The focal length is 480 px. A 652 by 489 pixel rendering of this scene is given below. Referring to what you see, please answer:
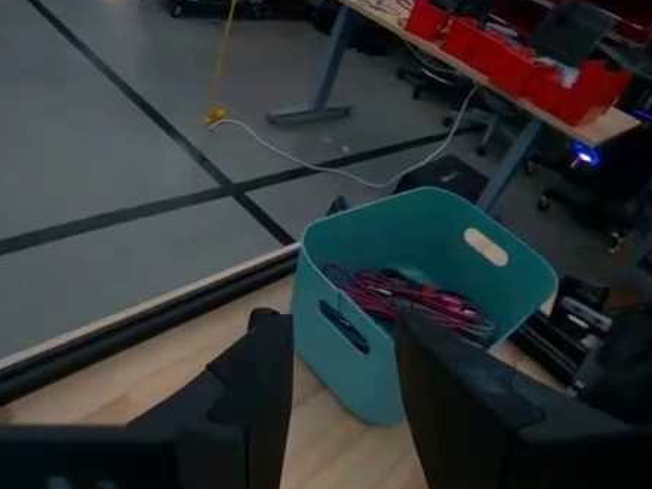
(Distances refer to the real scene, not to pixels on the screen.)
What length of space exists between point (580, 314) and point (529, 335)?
177mm

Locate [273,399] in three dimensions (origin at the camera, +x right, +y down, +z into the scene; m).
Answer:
(-0.009, 0.025, 0.078)

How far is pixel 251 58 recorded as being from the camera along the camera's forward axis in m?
3.471

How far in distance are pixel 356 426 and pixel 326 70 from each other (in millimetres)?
2813

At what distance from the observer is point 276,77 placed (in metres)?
3.356

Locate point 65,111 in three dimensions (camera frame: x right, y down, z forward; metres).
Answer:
(-1.211, -0.617, 2.183)

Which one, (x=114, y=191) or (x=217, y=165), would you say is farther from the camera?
(x=217, y=165)

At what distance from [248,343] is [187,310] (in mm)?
402

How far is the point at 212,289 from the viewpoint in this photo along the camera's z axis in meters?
0.495

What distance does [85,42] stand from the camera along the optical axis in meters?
2.803

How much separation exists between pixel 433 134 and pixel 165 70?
1855 mm

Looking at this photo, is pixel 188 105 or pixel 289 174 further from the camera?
pixel 188 105

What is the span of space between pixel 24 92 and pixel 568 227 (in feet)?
10.083

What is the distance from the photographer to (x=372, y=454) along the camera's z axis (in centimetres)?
42.4

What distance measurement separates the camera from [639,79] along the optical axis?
2.582 m

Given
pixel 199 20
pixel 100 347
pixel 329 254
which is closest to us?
pixel 100 347

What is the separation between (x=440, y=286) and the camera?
0.618 meters

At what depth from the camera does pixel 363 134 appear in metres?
3.095

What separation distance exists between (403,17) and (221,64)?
1402 millimetres

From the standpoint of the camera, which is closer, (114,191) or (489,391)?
(489,391)

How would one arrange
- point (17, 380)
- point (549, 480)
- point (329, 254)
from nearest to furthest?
point (549, 480) < point (17, 380) < point (329, 254)

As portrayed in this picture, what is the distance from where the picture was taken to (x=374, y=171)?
274.6cm

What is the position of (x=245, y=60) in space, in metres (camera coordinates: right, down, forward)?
(-0.576, -1.309, 3.402)
